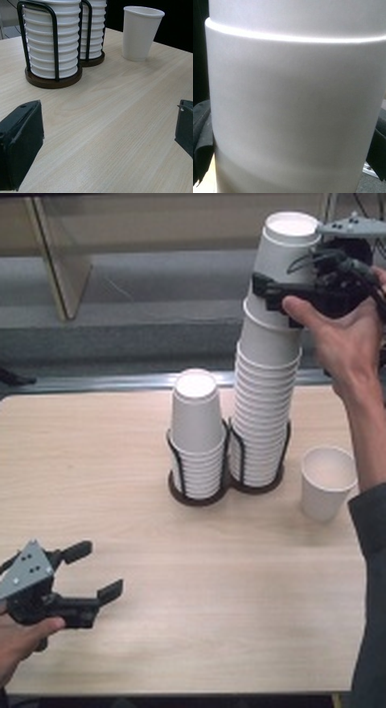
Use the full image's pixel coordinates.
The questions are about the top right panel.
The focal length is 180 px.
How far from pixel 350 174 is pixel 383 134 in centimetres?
2.5

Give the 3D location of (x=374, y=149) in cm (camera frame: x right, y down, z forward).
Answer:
(3.8, 2.4, 8.4)

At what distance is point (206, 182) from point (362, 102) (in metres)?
0.535

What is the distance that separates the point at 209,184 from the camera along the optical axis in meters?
0.455

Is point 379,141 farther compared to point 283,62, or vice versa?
point 379,141

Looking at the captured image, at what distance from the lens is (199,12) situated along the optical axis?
1.183 metres

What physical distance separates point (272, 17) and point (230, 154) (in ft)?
0.155

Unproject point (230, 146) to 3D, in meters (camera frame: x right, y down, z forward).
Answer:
(-0.021, 0.018, 0.059)

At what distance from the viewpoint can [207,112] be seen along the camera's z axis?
8.0 cm

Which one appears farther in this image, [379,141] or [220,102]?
[379,141]

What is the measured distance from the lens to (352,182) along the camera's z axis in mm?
72

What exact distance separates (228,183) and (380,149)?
0.214 feet

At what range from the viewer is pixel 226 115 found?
0.181 feet

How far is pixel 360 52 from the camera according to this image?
4.6 centimetres

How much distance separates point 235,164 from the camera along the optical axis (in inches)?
2.39

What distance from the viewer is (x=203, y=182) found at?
1.505 feet

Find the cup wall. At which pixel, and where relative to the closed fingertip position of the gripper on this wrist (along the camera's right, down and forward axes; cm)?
(298,99), offset (0.8, -0.5, -6.5)
